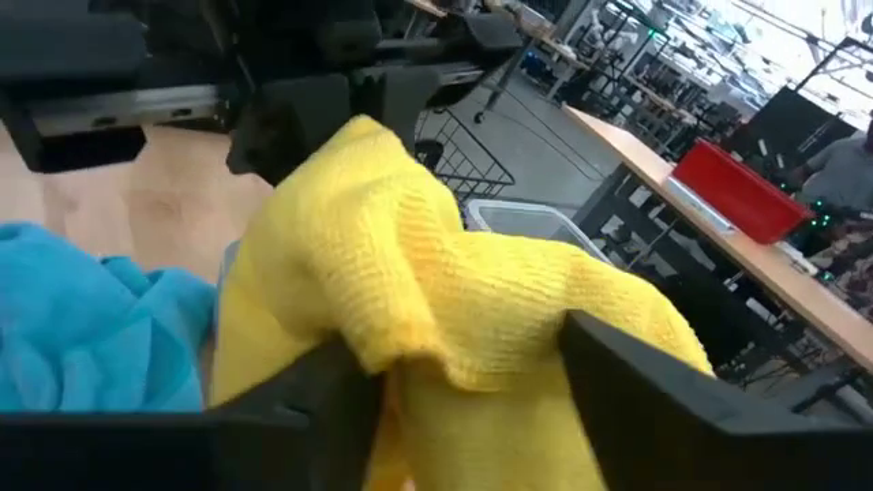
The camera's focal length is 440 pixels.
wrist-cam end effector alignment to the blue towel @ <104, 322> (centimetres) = left: 22.3, down: 8.5
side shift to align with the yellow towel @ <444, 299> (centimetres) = left: 1.0
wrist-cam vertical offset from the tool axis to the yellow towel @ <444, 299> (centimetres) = up: 1.4
